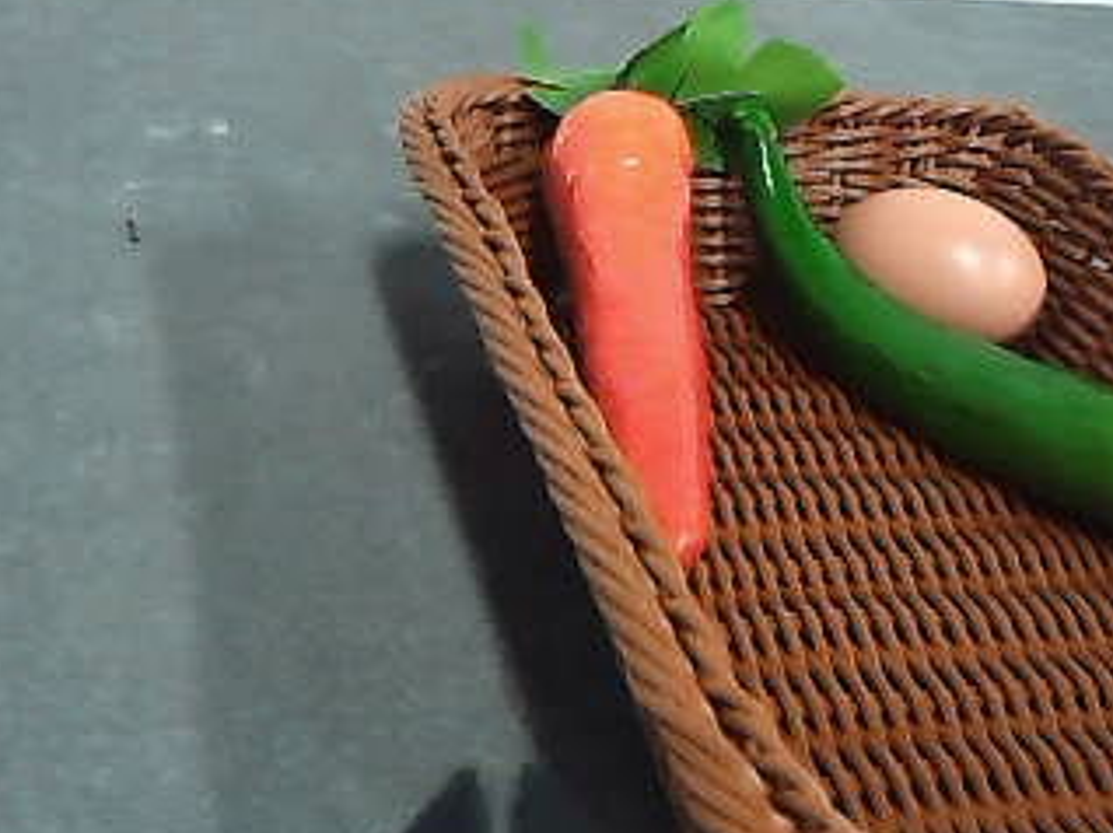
> Cropping steadily from the left border, which object starts losing pixels first: the egg located at (x=939, y=250) or the carrot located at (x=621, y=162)?
the carrot
> In a horizontally flipped copy of this image, which side of the egg located at (x=939, y=250) would the carrot be on, left or right?
right
